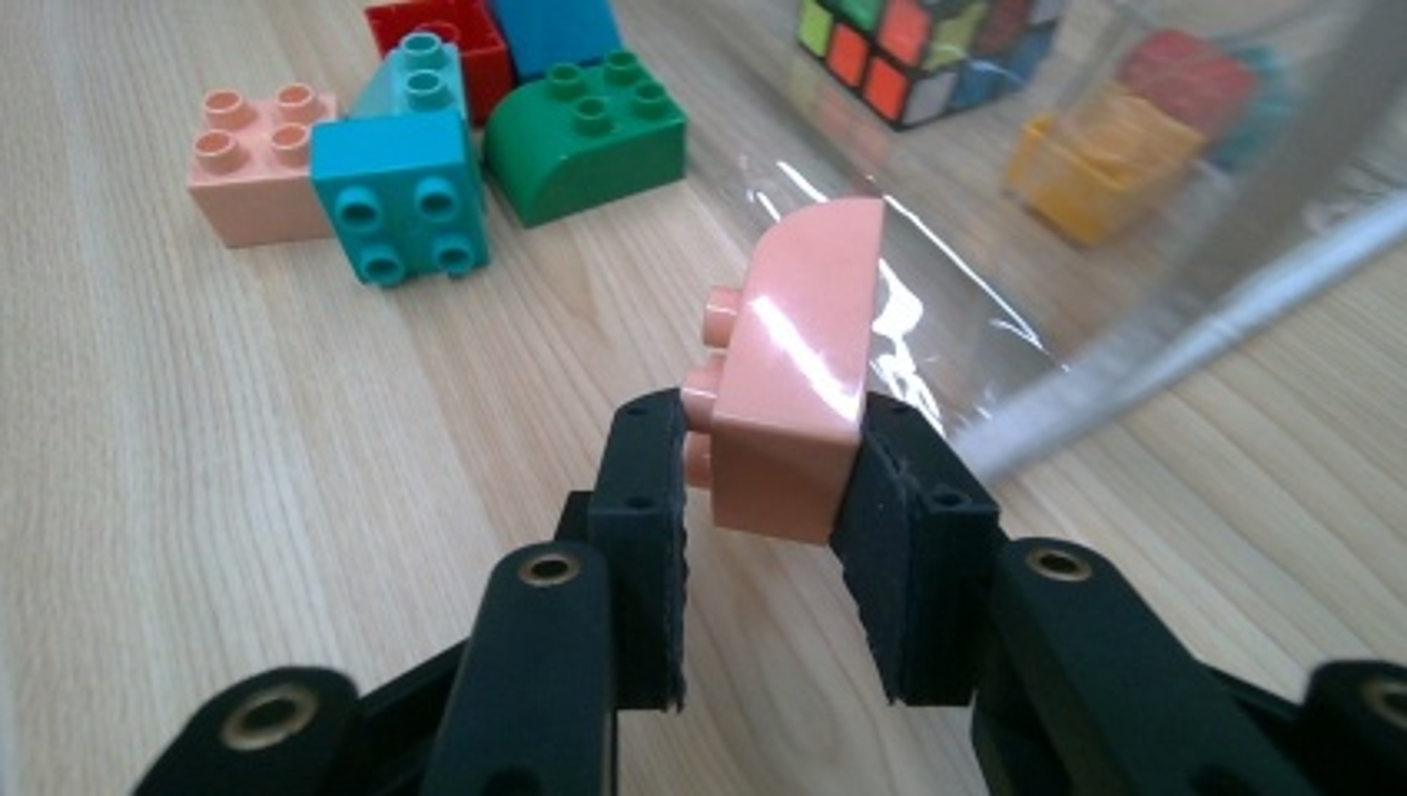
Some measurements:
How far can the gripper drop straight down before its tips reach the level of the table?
1.5 in.
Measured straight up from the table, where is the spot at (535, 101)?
0.8 in.
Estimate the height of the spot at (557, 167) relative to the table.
0.6 in.
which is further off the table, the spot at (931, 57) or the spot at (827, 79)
The spot at (931, 57).
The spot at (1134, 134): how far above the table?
0.9 in.
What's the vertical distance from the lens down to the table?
5.3 in.
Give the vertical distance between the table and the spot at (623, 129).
0.8 in.
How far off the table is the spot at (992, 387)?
0.0 in.
